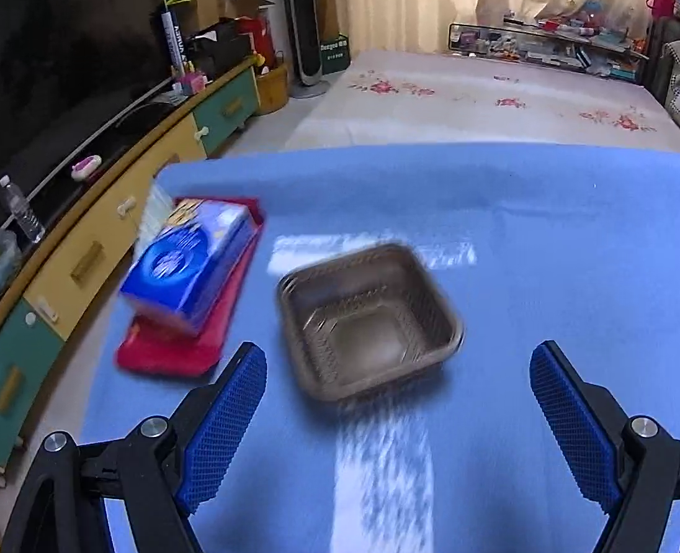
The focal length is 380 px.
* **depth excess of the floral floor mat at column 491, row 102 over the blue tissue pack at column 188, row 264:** 1268 millimetres.
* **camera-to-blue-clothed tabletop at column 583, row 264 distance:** 191 millimetres.
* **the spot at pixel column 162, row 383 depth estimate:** 186 millimetres.
